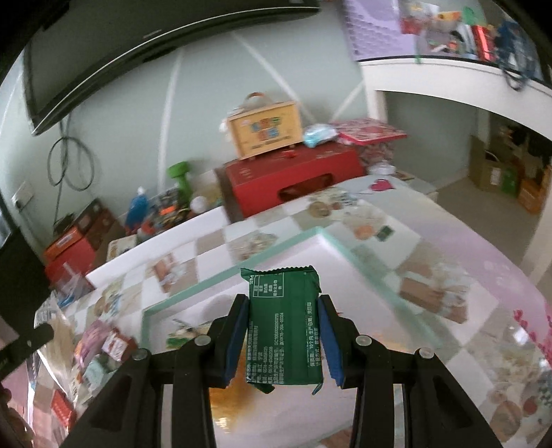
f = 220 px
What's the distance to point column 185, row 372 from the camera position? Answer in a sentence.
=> The depth is 2.1 inches.
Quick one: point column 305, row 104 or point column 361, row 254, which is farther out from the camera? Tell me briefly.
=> point column 305, row 104
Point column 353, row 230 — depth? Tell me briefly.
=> 12.4 inches or so.
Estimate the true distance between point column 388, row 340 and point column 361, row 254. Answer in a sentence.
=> I'd say 5.0 inches.
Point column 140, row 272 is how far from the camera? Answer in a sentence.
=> Point column 140, row 272 sits about 14.3 inches away.
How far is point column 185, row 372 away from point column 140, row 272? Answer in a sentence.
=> My estimate is 15.7 inches.
